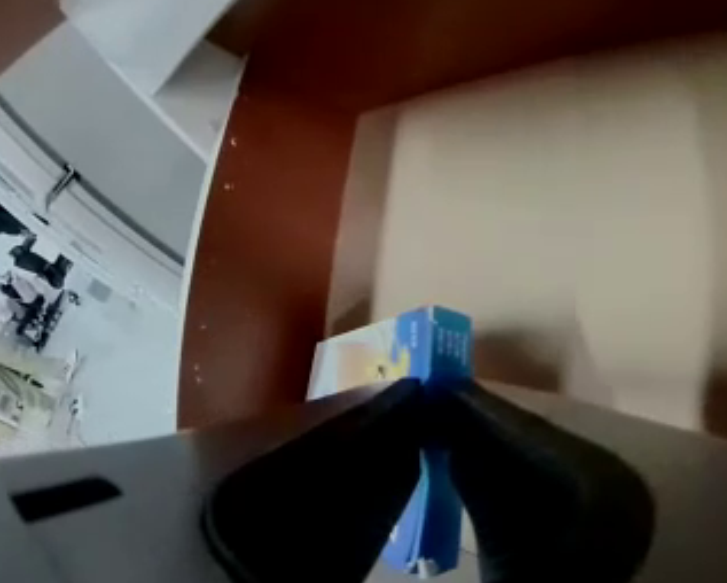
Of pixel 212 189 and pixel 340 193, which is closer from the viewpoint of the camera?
pixel 212 189

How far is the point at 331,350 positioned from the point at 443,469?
3.25 inches

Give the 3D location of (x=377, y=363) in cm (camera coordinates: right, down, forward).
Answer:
(0.5, 3.0, 14.8)

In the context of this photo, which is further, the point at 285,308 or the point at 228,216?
the point at 285,308

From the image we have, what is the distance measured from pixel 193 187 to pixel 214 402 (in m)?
0.46

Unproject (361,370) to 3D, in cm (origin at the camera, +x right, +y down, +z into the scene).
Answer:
(-0.1, 3.5, 15.7)

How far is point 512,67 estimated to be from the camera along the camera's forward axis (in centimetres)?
16.2

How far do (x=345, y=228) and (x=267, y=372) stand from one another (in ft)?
0.37

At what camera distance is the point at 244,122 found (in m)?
0.20

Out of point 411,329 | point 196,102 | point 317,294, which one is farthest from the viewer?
point 317,294

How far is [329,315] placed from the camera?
0.26m

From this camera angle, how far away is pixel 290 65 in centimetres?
20.0

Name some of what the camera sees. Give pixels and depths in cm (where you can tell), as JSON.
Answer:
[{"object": "small box", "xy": [430, 343], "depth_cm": 12.4}, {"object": "pale liner", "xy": [615, 207]}]

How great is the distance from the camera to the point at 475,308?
0.17 meters

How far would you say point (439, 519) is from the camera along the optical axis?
119mm

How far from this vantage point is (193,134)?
201 mm

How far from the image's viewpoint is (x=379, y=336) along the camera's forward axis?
149 mm

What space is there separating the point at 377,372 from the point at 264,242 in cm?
12.3
